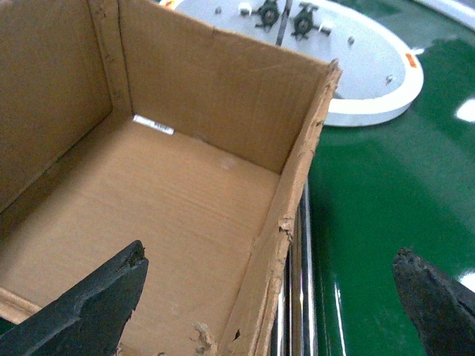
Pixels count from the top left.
Input: Copying the photo's arrangement of the shiny strip seen at (298, 296) and the small white label seen at (154, 124) onto a shelf, which side would the small white label seen at (154, 124) occupy, left or right?
Output: Left
Input: Suppose I rotate this shot 90° clockwise to make it portrait. Will the small white label seen at (154, 124) sit lower or higher in the frame than the shiny strip seen at (298, 296)?
Output: Higher
